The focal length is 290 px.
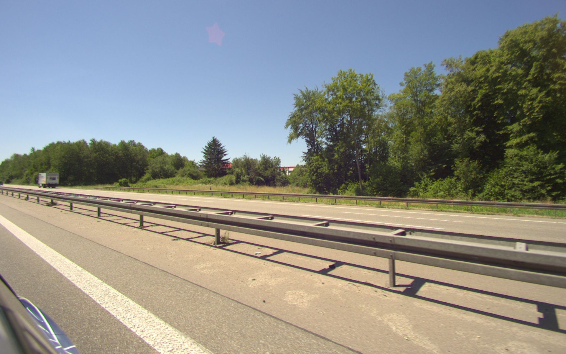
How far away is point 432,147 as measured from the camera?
128 feet

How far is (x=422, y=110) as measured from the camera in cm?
3947

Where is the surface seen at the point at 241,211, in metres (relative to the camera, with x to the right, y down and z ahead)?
(-2.02, 1.86, 16.06)

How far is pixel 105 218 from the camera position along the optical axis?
38.4ft

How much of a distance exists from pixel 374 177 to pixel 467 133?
13169mm

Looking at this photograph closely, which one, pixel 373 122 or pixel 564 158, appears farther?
pixel 373 122

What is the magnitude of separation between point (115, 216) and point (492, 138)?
142 feet

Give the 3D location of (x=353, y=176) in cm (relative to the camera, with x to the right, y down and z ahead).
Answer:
(1183, 10, 4622)

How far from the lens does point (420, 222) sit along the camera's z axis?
12.0 m

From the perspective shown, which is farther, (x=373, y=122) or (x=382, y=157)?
(x=382, y=157)

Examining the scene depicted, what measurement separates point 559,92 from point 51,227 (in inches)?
1677

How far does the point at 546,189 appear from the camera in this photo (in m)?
28.4

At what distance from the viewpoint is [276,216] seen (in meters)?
13.0

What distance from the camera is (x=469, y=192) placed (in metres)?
33.9

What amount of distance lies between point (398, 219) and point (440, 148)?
32633 mm

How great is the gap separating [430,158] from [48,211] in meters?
40.7

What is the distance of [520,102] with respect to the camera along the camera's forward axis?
107 ft

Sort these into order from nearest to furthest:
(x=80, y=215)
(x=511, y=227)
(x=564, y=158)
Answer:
(x=511, y=227) < (x=80, y=215) < (x=564, y=158)

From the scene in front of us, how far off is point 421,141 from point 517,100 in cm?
1073

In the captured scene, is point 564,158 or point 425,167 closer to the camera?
point 564,158

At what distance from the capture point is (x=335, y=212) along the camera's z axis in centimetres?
1665

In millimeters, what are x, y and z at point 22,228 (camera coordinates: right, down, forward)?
(-8098, 1605, 9311)

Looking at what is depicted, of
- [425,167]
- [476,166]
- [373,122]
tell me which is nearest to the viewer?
[476,166]
